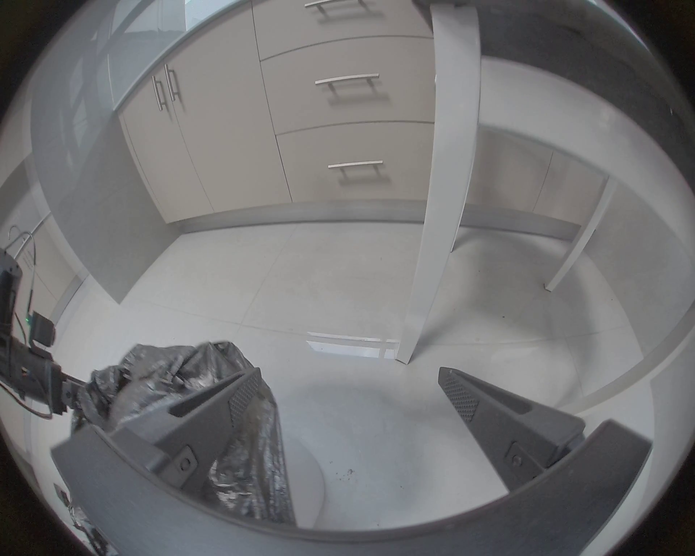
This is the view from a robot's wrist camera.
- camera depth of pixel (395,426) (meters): 0.247
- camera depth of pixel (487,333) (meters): 0.333
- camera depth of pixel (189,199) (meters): 0.620
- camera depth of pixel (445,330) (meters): 0.355
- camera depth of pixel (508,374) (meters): 0.266
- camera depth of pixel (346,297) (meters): 0.443
